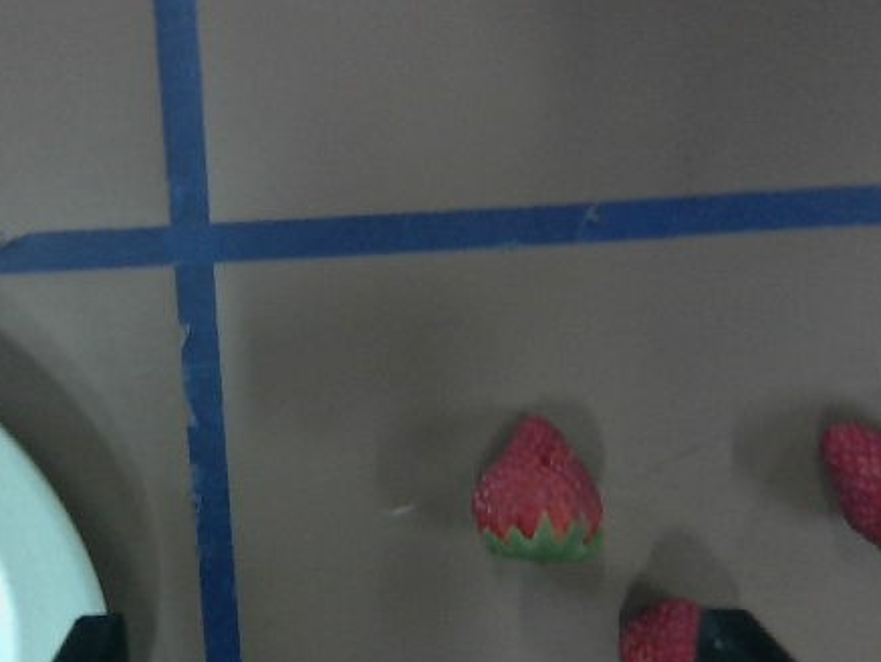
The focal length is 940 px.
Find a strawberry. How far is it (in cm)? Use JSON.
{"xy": [537, 505], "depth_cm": 22.5}
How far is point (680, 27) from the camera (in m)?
0.224
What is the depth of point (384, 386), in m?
0.245
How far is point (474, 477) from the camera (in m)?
0.252
